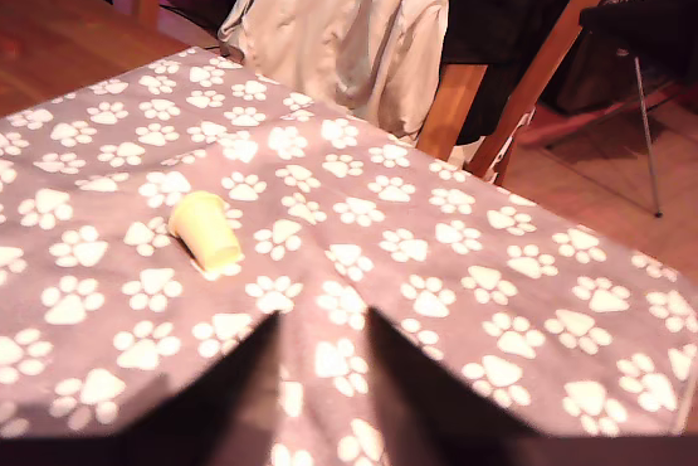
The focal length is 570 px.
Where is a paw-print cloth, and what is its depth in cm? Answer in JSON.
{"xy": [50, 301], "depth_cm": 30.8}
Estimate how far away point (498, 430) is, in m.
0.08
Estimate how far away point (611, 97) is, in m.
2.26
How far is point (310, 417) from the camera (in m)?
0.27
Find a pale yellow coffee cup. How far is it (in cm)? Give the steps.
Position in the image: (199, 221)
Edges: (187, 195), (219, 269)
Size in the image = √((219 - 187)² + (269 - 195)²) = 81 px
True size ≈ 4.8 cm
Distance = focal length · true size / size in the image = 570 · 4.8 / 81 = 33.8 cm
